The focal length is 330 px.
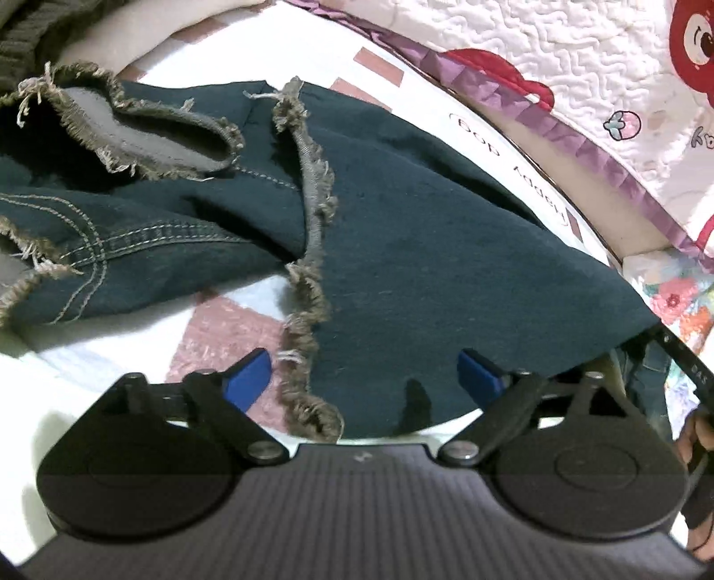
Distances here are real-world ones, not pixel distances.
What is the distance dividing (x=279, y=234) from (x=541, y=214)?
0.397 metres

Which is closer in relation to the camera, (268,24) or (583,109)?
(268,24)

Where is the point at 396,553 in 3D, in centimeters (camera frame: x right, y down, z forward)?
(0.5, 4.0, 3.6)

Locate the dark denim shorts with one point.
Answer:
(402, 232)

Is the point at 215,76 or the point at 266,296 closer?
the point at 266,296

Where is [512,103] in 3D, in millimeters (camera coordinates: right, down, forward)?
(236, -267, 433)

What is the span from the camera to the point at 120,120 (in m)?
0.117

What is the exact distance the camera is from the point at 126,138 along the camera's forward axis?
12.0 centimetres

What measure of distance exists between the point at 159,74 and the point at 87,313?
19.7 cm

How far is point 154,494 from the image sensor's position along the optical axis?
0.040 meters

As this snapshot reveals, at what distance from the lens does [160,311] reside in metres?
0.130

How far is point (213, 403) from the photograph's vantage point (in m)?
0.077

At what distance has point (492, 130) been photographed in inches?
18.26

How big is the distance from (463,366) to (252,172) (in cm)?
14.1

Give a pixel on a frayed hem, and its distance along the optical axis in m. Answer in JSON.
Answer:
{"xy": [307, 286], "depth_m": 0.158}

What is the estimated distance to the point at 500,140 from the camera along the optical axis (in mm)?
458

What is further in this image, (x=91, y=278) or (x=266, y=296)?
(x=266, y=296)

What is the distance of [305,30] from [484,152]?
0.277 metres

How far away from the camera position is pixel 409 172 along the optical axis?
21.9 cm
